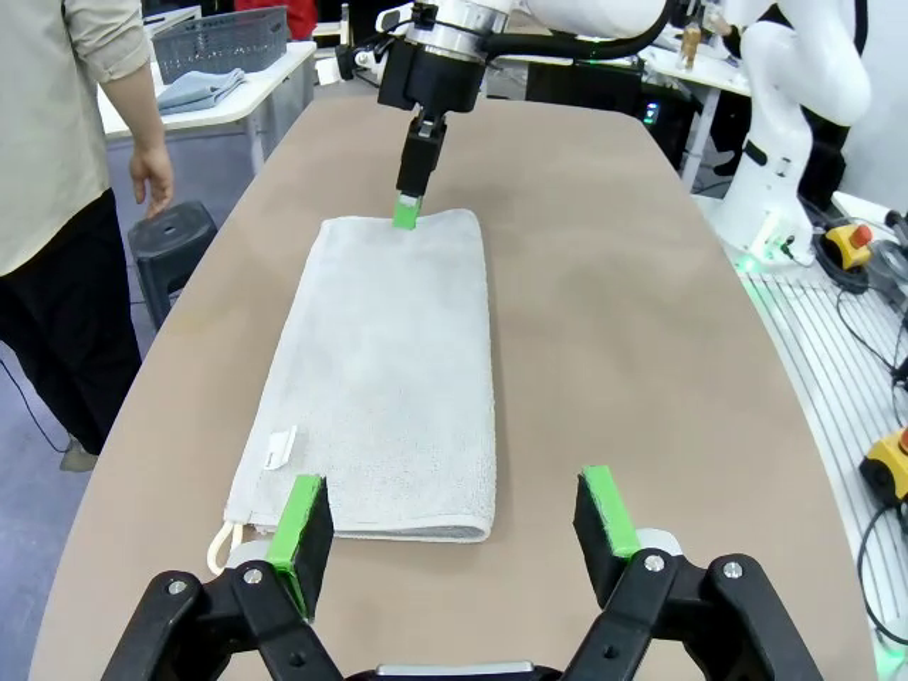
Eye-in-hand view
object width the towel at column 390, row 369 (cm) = 18.0
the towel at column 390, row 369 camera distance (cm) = 40.9
